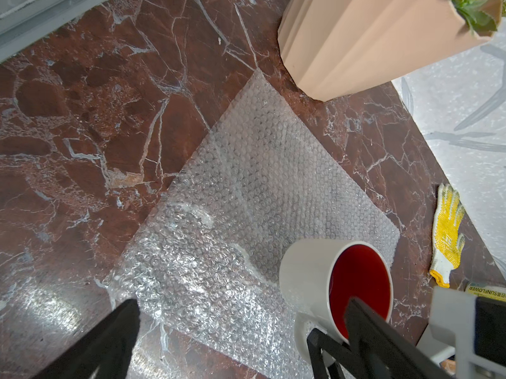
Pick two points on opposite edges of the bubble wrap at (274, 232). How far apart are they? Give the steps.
True size ≈ 30.8 cm
Edges: (198, 340), (329, 155)
Size in pixels = √((329 - 198)² + (340 - 155)²) = 227 px
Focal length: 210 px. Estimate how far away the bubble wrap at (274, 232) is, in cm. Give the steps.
Distance = focal length × true size / size in pixels = 210 × 30.8 / 227 = 28.5 cm
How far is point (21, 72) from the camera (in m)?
0.19
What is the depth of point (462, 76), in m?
0.42
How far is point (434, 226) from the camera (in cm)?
48.4
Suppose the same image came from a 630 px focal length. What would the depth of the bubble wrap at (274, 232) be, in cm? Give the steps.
Distance = focal length × true size / size in pixels = 630 × 30.8 / 227 = 85.5 cm
